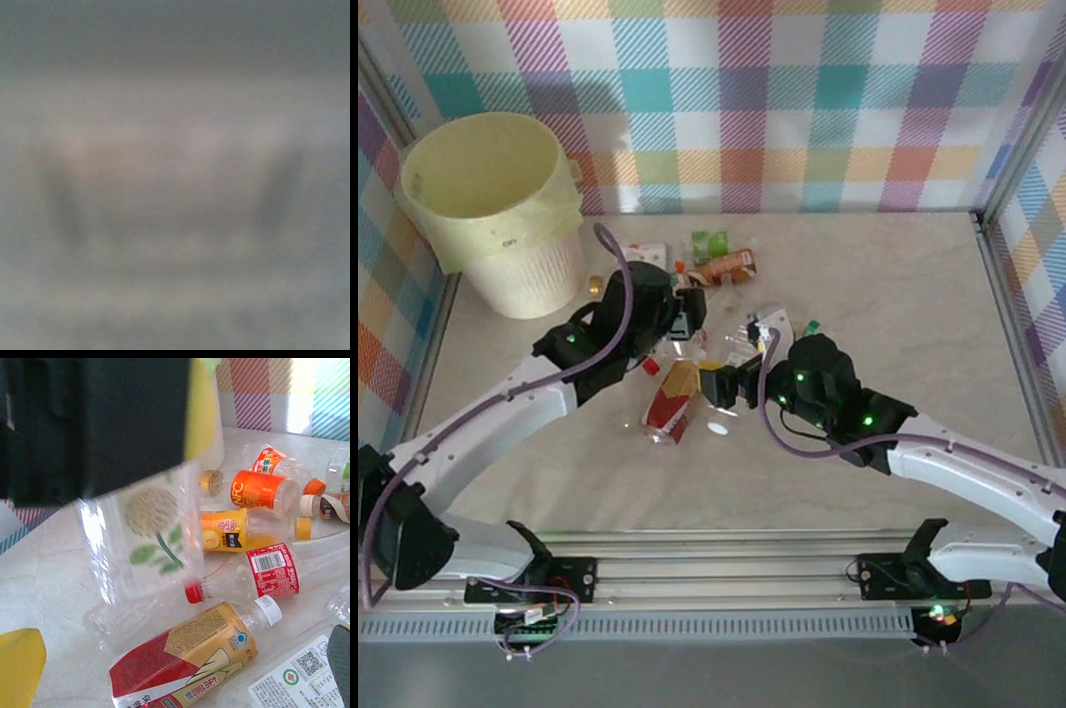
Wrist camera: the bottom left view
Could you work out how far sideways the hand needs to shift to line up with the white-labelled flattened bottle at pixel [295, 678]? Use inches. For the white-labelled flattened bottle at pixel [295, 678]: 3.7 inches to the right.
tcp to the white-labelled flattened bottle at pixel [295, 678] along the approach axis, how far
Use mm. 93 millimetres along the approach axis.
